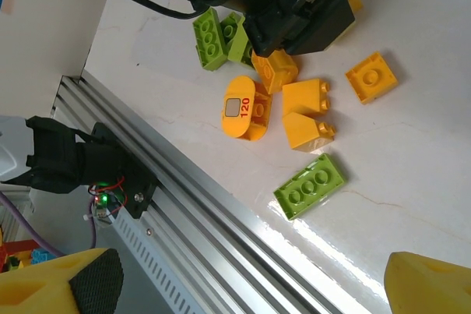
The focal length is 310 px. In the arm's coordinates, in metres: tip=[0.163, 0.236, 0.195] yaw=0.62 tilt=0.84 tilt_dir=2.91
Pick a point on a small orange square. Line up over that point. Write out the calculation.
Small orange square: at (372, 79)
Where the gripper would land: (389, 221)
Error right in the image ≈ -0.005 m
Error up in the image ≈ 0.115 m
Image right, in the arm's axes = (cos(yaw), sin(yaw)) = (cos(0.62), sin(0.62)) = (0.814, 0.581)
Image up, in the arm's axes = (-sin(yaw), cos(yaw)) = (-0.581, 0.814)
Move = error right × image right + error up × image up = -0.005 × (0.814, 0.581) + 0.115 × (-0.581, 0.814) = (-0.071, 0.091) m
Target = tip + move = (0.163, 0.236) + (-0.071, 0.091) = (0.092, 0.327) m
Distance to move = √((-0.071)² + 0.091²) = 0.115 m
Lined up before moving (within 0.02 m)? 0.115 ≥ 0.02, so no
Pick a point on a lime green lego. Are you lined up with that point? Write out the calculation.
Lime green lego: at (314, 183)
Where the gripper would land: (389, 221)
Error right in the image ≈ -0.060 m
Error up in the image ≈ 0.030 m
Image right, in the arm's axes = (cos(yaw), sin(yaw)) = (cos(0.62), sin(0.62)) = (0.814, 0.581)
Image up, in the arm's axes = (-sin(yaw), cos(yaw)) = (-0.581, 0.814)
Move = error right × image right + error up × image up = -0.060 × (0.814, 0.581) + 0.030 × (-0.581, 0.814) = (-0.066, -0.010) m
Target = tip + move = (0.163, 0.236) + (-0.066, -0.010) = (0.097, 0.226) m
Distance to move = √((-0.066)² + (-0.010)²) = 0.067 m
Lined up (within 0.02 m)? 0.067 ≥ 0.02, so no
